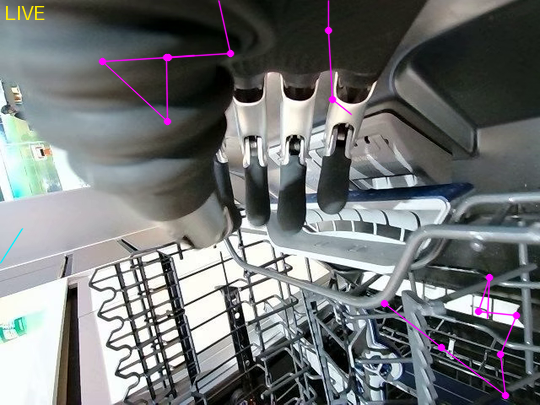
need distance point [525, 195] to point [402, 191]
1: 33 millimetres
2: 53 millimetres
2
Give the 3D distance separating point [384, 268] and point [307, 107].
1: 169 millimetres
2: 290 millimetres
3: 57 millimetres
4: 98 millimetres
4
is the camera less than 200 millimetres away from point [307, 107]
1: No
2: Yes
2
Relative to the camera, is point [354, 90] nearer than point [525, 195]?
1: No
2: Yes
2
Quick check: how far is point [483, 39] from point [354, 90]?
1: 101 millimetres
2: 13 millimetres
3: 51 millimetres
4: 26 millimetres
3
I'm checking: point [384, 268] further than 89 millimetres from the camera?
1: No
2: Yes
2
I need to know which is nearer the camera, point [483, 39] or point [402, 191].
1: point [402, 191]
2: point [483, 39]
2
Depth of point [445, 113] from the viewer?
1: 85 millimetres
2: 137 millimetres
2
